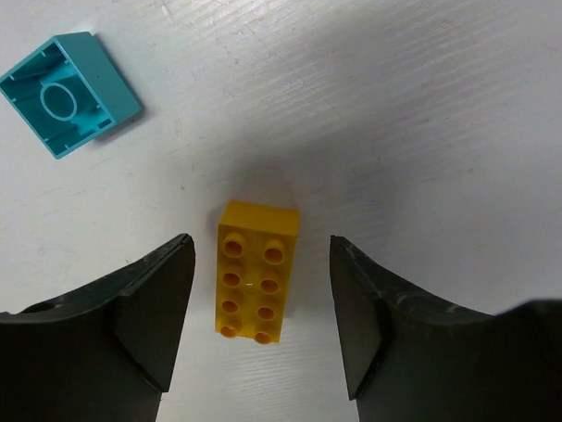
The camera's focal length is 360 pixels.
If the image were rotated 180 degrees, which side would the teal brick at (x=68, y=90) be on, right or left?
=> Right.
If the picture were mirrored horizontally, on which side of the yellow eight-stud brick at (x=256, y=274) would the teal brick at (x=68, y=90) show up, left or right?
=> Right.
